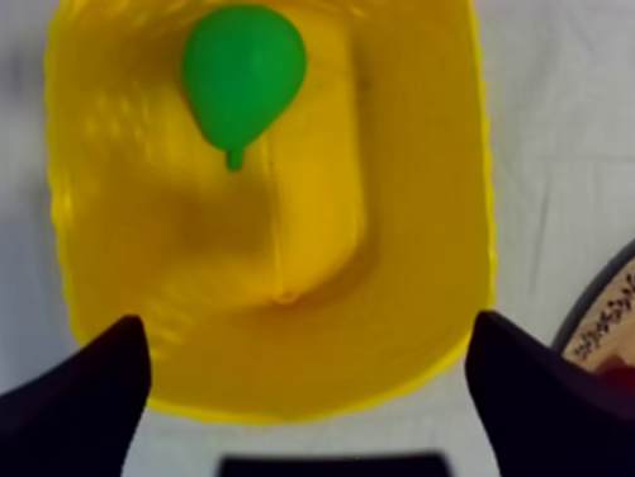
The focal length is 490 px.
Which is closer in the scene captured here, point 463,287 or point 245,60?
point 463,287

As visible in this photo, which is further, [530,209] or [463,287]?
[530,209]

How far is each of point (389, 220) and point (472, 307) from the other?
4.00 inches

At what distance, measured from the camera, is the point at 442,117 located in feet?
0.76

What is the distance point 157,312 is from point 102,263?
4.9 cm

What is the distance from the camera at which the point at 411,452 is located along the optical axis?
335 mm

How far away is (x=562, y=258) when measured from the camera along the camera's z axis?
0.33 m

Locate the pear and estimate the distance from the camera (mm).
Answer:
(242,72), 248 mm

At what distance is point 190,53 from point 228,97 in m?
0.03

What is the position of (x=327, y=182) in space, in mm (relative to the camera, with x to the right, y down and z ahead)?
(6, -35, 308)

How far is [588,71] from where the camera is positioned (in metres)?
0.31

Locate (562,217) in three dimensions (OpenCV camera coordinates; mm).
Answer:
(177, -15, 323)

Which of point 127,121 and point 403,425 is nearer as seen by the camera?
point 127,121

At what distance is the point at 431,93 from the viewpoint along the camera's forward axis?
0.775 ft

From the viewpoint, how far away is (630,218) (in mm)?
326

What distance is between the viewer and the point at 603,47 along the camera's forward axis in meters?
0.31

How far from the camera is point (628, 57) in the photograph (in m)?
0.31

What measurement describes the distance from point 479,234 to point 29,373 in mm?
319
